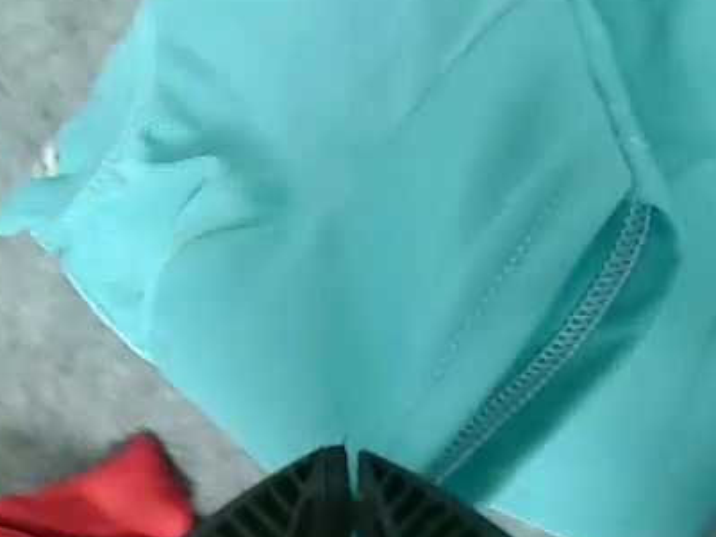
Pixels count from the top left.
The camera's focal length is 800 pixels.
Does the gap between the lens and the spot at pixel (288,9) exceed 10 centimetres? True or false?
True
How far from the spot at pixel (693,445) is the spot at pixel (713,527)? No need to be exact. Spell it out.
Four centimetres
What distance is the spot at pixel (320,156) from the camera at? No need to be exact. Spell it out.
Twenty-three centimetres
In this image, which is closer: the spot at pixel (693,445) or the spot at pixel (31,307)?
The spot at pixel (693,445)
